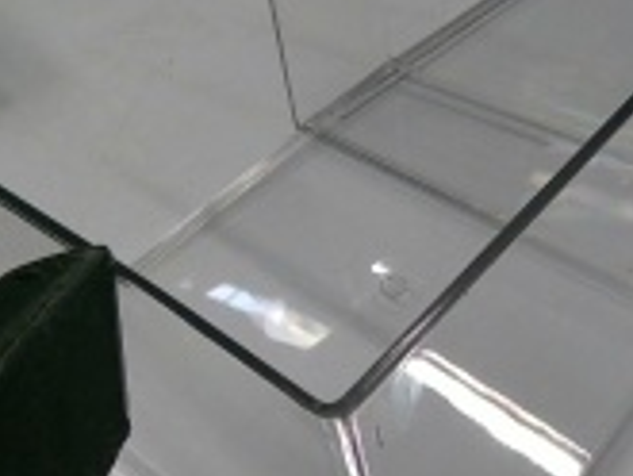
### The point at (308, 24) and the point at (67, 366): which is further from the camera?
The point at (308, 24).

### How far from the point at (393, 17) is the point at (412, 186)?
5.1 cm.

### Let me know the depth of the point at (393, 17).
25.5 cm.

### depth of the point at (193, 9)
25.2 cm.

### Find the distance between the point at (412, 186) and the camera.
25.7 cm.

